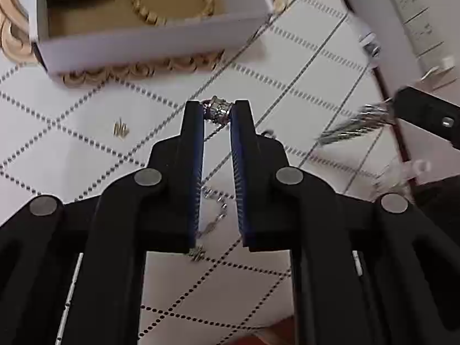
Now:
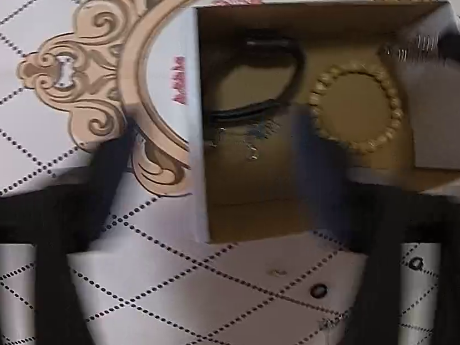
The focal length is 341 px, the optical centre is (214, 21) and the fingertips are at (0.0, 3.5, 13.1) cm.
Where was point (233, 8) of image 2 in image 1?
out of view
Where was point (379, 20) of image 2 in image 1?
out of view
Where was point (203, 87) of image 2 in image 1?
out of view
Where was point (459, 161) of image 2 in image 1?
[244, 9]
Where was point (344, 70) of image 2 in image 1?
out of view
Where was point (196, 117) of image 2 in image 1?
out of view
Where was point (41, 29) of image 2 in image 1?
out of view
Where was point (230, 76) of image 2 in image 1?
out of view
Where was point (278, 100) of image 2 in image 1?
out of view
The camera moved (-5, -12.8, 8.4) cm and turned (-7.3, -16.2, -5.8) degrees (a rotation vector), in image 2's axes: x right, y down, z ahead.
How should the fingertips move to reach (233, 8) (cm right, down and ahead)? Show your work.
In image 1: out of view, so can't triangulate
Estimated depth ≈ 18.0 cm
Right of the camera = (x - centre x) * depth / focal length = (233 - 214) * 18.0 / 341 = 1.0 cm
Down from the camera = (y - centre y) * depth / focal length = (8 - 21) * 18.0 / 341 = -0.7 cm
Offset = (right, down, depth) - fingertips = (1.0, -0.7, 18.0) - (0.0, 3.5, 13.1) = (1.0, -4.2, 4.9) cm
Between the fingers? no
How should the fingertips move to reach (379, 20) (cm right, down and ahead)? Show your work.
In image 1: out of view, so can't triangulate
Estimated depth ≈ 21.5 cm
Right of the camera ≈ 11.3 cm
Down from the camera ≈ -0.1 cm
Offset = (right, down, depth) - fingertips = (11.3, -0.1, 21.5) - (0.0, 3.5, 13.1) = (11.3, -3.6, 8.4) cm
Between the fingers? no
